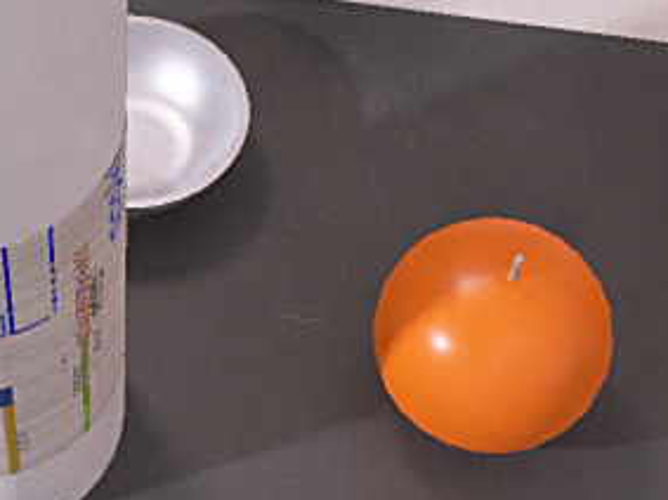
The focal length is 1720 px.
the point at 506,48 observed depth: 63.7 cm.
the point at 463,293 observed depth: 49.9 cm.
the point at 513,201 observed depth: 59.9 cm.
the point at 246,442 observed depth: 53.7 cm.
the point at 529,331 observed depth: 49.6 cm.
the point at 485,352 observed depth: 49.4 cm.
the point at 135,303 depth: 56.0 cm.
